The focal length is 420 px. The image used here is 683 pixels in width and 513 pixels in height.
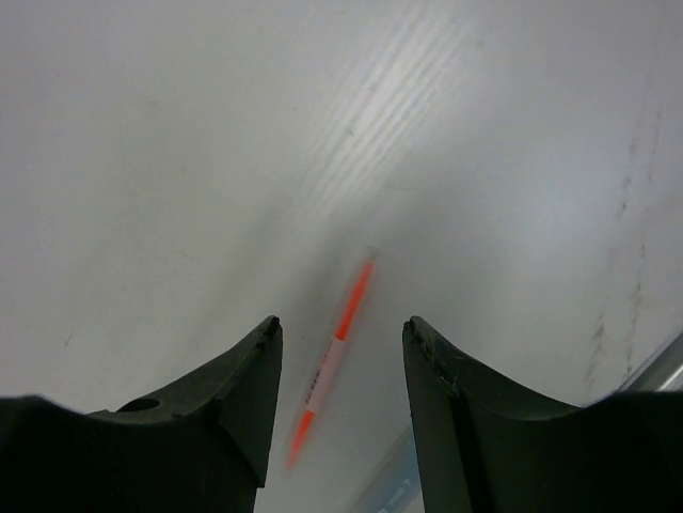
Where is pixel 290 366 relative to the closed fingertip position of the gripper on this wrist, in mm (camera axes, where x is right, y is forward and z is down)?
(-31, 96, 39)

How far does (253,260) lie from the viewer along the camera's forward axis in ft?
0.769

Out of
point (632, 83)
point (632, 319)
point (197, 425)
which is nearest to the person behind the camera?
point (197, 425)

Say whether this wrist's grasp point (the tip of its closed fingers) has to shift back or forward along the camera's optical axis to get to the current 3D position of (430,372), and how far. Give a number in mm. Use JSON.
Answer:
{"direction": "back", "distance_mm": 51}

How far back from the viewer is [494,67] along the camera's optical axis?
0.204 metres

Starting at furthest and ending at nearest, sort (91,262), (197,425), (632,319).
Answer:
(91,262)
(632,319)
(197,425)

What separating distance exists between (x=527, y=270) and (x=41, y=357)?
0.295m

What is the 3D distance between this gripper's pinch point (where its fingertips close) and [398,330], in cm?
9.3

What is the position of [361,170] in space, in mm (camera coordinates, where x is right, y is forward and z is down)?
(8, 219, -46)

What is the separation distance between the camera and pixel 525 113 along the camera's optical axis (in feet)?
0.677

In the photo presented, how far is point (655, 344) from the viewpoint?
0.222m

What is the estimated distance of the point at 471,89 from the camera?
0.207 metres

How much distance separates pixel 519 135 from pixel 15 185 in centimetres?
27.9

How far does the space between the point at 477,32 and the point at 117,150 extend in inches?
7.78

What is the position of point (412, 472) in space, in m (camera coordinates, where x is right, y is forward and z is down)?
(0.039, 0.245, 0.125)

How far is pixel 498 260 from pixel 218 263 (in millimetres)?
154

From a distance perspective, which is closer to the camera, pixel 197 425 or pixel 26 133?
pixel 197 425

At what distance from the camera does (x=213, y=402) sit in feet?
0.249

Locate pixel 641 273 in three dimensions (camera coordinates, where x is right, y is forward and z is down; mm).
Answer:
(153, 216, 7)

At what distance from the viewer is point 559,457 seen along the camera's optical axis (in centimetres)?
4.7

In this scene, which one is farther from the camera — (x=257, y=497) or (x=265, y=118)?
(x=265, y=118)

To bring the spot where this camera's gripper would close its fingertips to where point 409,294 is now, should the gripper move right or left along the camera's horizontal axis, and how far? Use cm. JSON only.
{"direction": "right", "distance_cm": 3.6}

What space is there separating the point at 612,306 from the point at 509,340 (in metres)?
0.056

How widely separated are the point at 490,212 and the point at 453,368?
0.463 feet

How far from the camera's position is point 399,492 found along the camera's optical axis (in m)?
0.249

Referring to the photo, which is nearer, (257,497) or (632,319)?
(257,497)

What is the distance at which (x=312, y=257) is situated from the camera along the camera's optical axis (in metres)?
0.231
